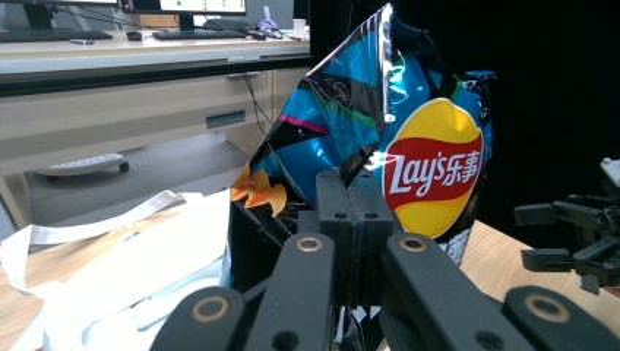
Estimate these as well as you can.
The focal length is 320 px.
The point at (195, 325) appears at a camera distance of 5.2 cm.
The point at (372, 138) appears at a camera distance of 10.9 cm.
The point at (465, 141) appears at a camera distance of 13.5 cm.
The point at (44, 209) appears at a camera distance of 152.3 cm.
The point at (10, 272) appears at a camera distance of 31.3 cm.
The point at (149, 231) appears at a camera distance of 39.4 cm.
